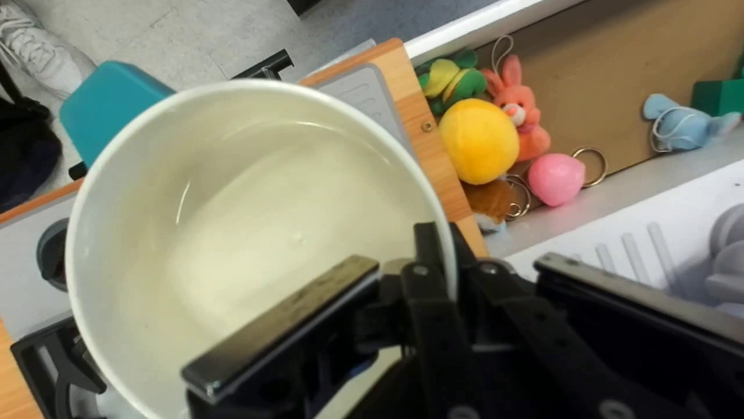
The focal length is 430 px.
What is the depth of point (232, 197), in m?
0.180
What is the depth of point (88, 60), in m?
0.806
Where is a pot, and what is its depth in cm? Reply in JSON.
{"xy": [251, 184], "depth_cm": 18.0}
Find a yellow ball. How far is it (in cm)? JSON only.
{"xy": [476, 127], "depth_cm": 29.8}
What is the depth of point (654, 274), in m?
0.280
